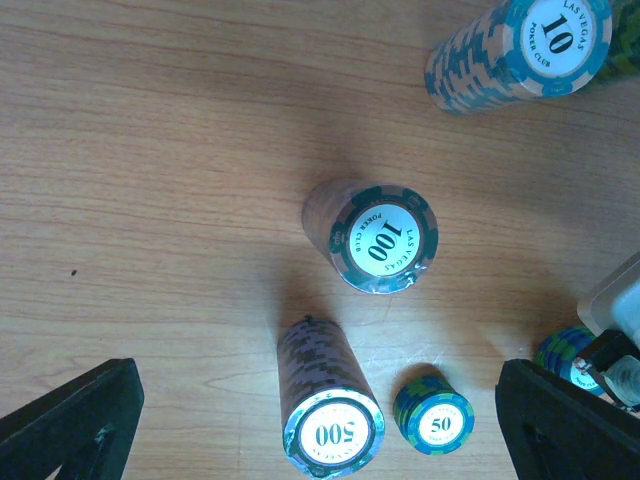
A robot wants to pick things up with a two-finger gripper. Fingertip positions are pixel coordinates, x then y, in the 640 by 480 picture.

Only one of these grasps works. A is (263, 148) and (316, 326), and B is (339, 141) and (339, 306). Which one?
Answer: B

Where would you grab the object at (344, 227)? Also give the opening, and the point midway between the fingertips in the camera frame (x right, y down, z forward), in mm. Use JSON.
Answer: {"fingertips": [[323, 288], [404, 164]], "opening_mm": 62, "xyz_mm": [20, -6, 165]}

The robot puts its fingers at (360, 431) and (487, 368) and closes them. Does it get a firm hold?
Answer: Yes

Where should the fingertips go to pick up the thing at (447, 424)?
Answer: [[384, 441], [474, 379]]

